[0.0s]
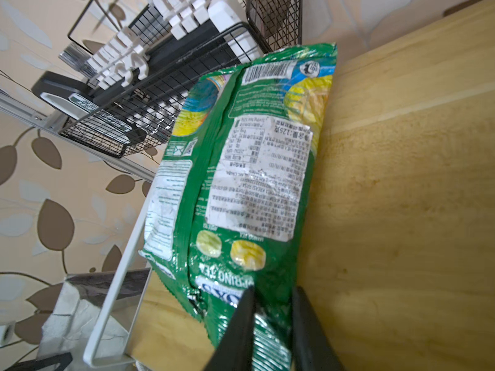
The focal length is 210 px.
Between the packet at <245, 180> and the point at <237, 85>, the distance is 0.065 meters.
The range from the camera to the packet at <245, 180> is 0.106 meters.
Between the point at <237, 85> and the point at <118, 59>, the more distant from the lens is the point at <118, 59>.
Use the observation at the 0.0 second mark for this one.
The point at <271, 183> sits 0.103 meters from the camera.
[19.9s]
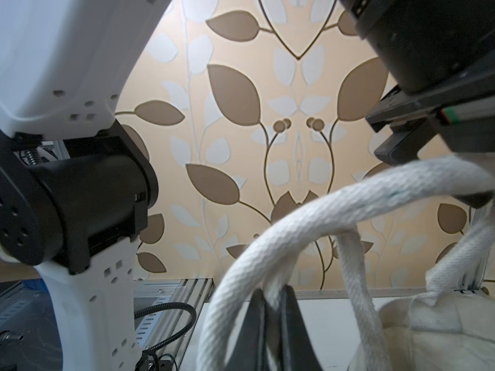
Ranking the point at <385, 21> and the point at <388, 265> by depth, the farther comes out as the point at <388, 265>.
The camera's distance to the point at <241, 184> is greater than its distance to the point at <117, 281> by 0.320 meters.
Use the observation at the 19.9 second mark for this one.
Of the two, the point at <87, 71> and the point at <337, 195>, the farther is the point at <87, 71>.
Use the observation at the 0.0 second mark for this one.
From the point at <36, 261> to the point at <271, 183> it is 0.887 meters.
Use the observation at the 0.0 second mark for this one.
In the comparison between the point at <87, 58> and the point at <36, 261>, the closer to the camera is the point at <87, 58>.
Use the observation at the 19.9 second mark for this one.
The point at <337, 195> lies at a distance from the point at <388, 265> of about 0.636 meters.
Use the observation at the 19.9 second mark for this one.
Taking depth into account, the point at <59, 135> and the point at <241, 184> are 0.392 meters apart.
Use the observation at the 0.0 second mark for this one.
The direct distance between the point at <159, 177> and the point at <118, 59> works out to 0.153 meters.
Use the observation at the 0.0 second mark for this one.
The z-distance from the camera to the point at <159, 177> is 0.148 meters.
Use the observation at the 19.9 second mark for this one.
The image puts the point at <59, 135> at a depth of 0.168 meters.
